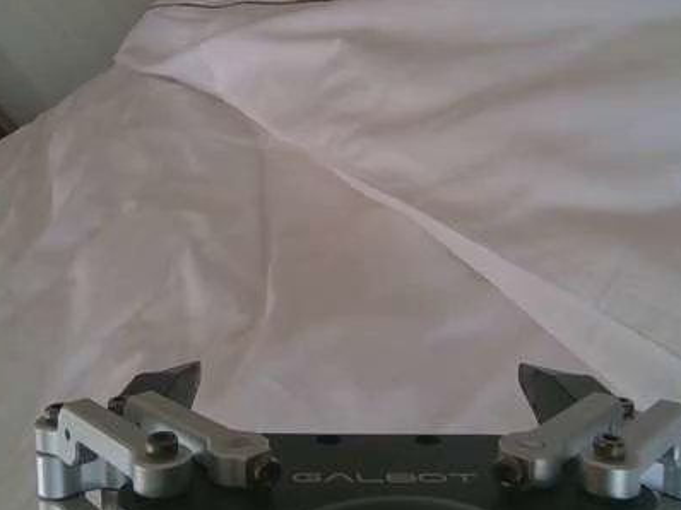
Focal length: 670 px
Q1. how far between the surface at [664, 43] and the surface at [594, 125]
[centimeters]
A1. 4.8 centimeters

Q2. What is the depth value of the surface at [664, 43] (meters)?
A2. 0.306 meters

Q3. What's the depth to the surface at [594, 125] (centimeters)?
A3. 31.7 centimeters

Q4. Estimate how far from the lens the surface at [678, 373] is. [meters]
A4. 0.242 meters

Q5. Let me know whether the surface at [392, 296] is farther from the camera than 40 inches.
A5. no

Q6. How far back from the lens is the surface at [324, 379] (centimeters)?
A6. 38.3 centimeters

